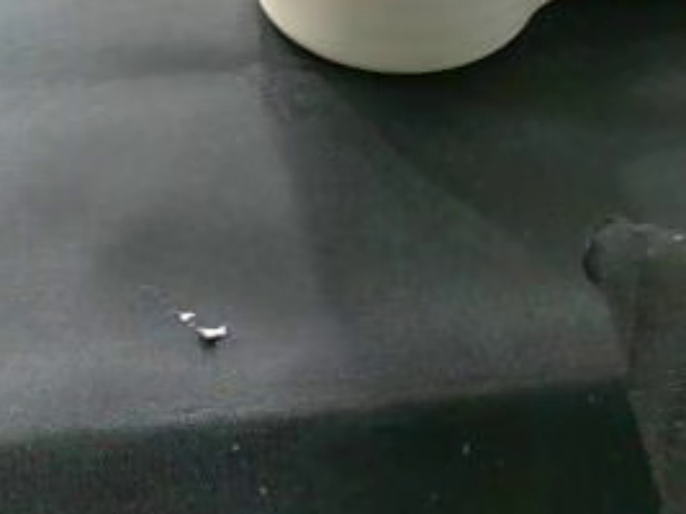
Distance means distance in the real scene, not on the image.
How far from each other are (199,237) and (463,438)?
52 millimetres

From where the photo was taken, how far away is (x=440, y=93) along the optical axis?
0.190 m

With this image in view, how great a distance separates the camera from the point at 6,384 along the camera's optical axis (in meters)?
0.152

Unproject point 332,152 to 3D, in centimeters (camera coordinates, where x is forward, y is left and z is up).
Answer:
(18.0, 0.2, 1.8)

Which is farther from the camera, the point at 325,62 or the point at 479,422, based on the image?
the point at 325,62

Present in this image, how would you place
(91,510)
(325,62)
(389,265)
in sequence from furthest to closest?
(325,62) > (389,265) > (91,510)

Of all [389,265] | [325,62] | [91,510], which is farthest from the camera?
[325,62]

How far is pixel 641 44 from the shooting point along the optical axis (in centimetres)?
19.8

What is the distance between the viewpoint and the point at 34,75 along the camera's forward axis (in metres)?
0.192

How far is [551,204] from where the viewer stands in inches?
6.86

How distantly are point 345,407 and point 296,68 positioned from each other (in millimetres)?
70

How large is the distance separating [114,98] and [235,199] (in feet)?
0.114

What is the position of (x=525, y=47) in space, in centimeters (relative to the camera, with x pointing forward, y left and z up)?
(19.8, -3.4, 3.9)

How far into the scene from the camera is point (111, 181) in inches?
6.96

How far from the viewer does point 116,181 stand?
0.580 feet

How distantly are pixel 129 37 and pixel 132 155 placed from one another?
32mm

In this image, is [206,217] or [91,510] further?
[206,217]

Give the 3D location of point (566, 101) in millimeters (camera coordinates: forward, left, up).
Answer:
(188, -39, 28)

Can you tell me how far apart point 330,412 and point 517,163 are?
56mm

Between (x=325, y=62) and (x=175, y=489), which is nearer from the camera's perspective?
(x=175, y=489)

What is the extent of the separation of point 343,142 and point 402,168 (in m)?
0.011

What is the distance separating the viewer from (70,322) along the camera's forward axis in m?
0.159

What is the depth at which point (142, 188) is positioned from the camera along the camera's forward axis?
17.5cm
